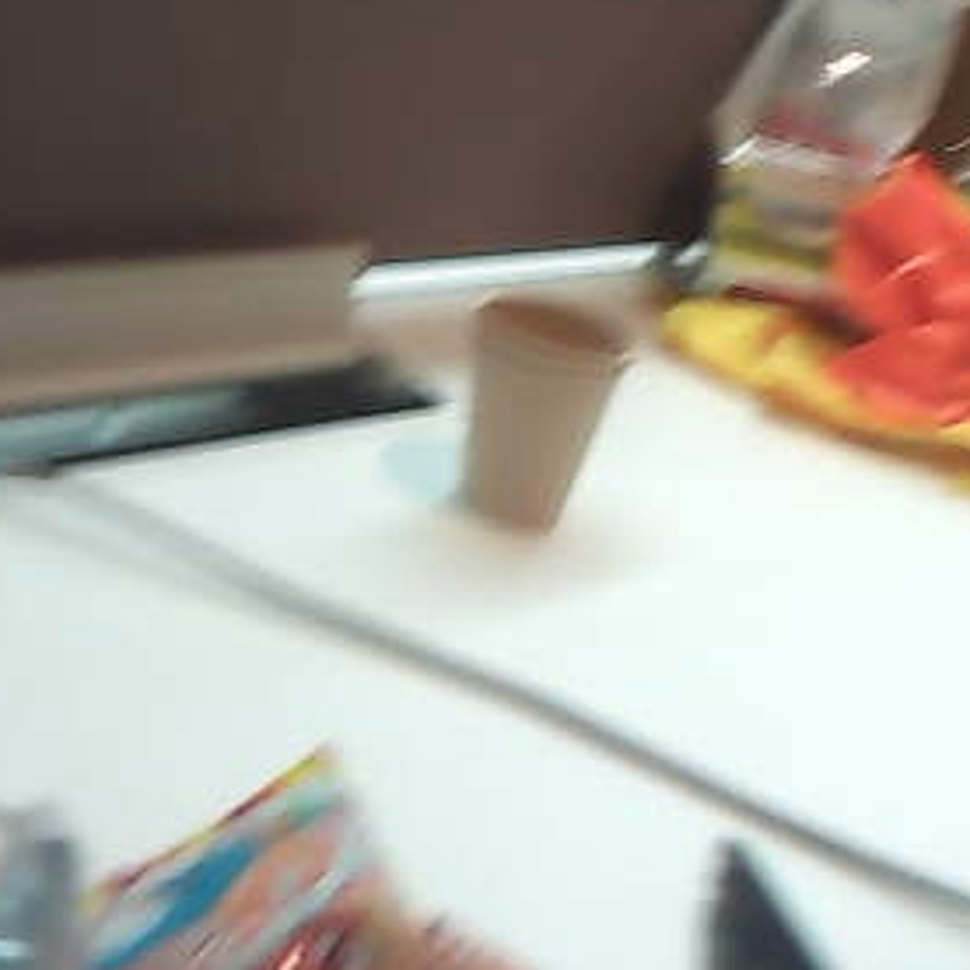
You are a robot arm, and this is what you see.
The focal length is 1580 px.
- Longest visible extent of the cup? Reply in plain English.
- I'd put the cup at 110 mm.
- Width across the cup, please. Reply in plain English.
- Around 61 mm, I'd say.
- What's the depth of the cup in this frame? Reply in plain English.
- Roughly 716 mm from the viewpoint.
